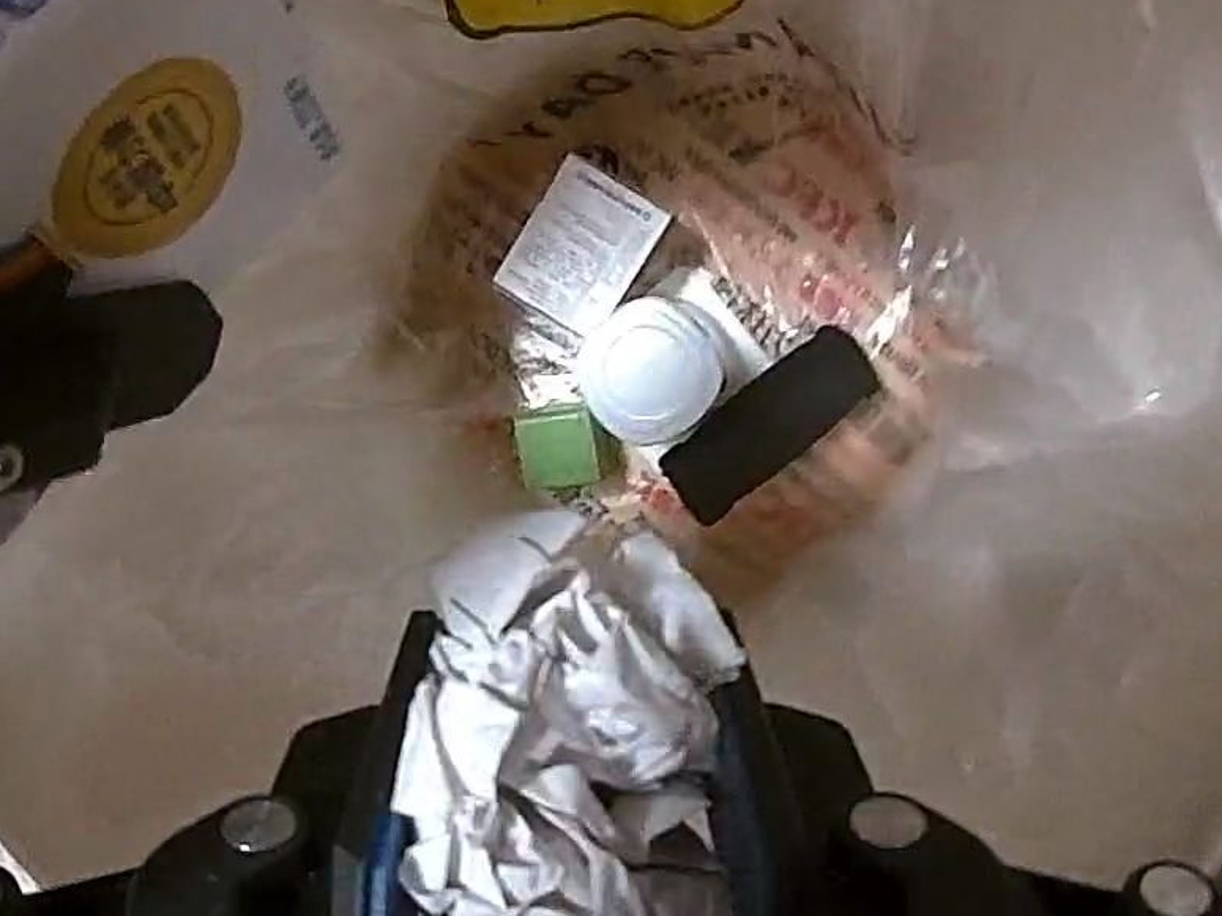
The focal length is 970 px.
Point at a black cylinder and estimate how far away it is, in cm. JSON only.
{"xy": [776, 428], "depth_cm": 34.7}
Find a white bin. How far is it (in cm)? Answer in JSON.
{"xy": [1131, 41], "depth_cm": 11.2}
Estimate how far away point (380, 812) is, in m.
0.080
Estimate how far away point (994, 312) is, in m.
0.234
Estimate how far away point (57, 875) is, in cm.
14.0
